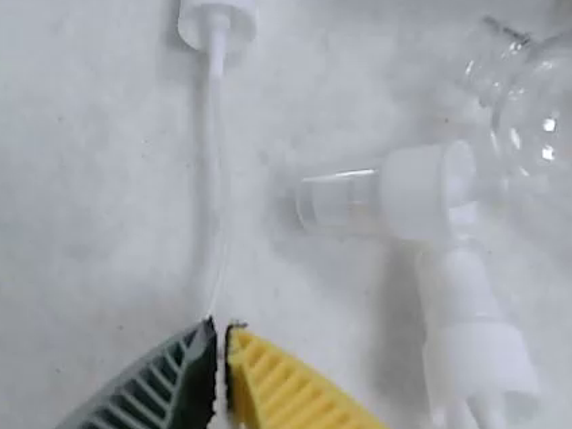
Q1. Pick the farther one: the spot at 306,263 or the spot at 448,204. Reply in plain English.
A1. Farther: the spot at 306,263

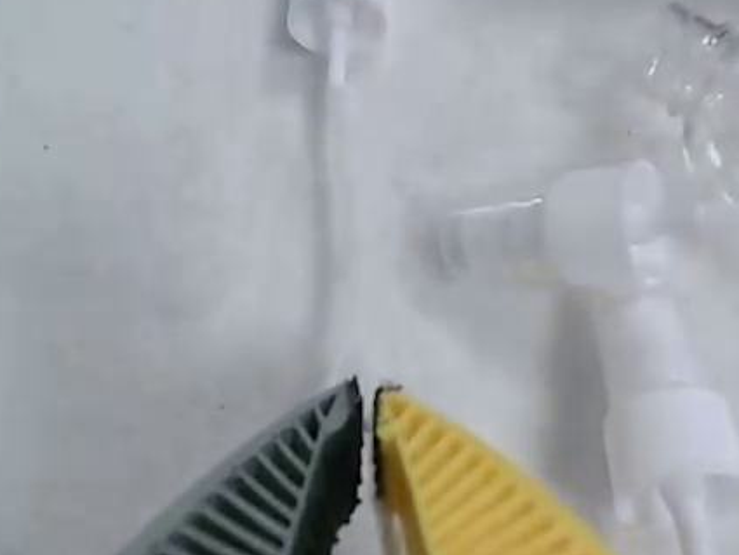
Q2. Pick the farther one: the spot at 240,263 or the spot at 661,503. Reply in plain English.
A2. Farther: the spot at 240,263

